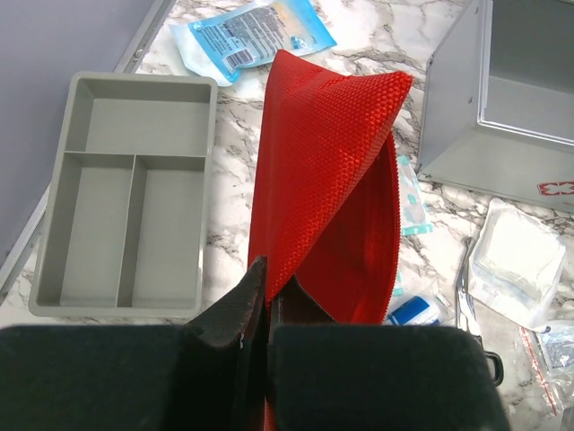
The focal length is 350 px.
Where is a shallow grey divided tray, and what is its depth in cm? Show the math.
Pixel: (124, 237)
Endpoints: (114, 316), (133, 75)
Span in the image = √((133 - 114)² + (316 - 75)²) = 242 px
Real span ≈ 23.8 cm
Depth = focal length · real span / span in the image = 350 · 23.8 / 242 = 34.4 cm
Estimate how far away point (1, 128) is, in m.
0.309
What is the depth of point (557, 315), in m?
0.356
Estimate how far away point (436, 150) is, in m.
0.337
